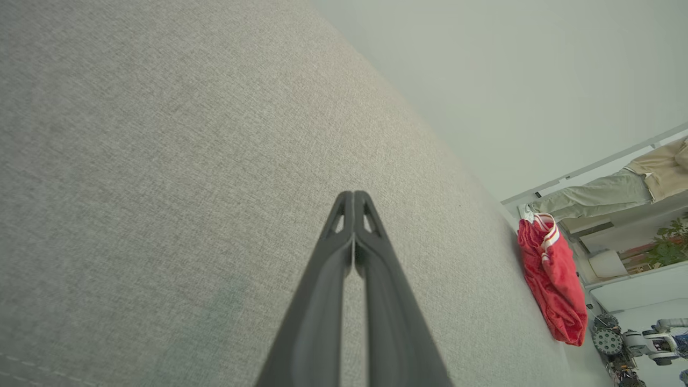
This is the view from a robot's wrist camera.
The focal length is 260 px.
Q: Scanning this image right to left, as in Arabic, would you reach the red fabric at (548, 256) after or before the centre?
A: Before.
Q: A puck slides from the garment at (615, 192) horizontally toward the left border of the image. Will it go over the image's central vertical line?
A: Yes.
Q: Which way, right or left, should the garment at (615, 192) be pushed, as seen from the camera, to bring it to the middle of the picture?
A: Left.
